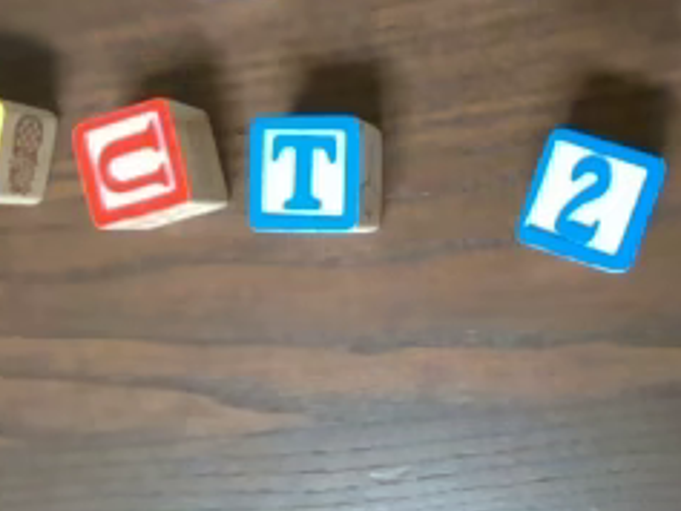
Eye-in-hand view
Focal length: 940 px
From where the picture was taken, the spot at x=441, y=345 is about 27.3 cm away.
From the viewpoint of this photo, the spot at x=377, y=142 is 27.1 cm away.
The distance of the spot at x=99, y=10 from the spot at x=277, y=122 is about 8.4 cm.
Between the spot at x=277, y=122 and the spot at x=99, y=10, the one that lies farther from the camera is the spot at x=99, y=10.
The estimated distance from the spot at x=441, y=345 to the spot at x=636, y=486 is 6.9 cm.
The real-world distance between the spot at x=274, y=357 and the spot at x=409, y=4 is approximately 11.1 cm.
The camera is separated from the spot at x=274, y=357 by 28.5 cm.
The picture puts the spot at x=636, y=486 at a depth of 26.0 cm.
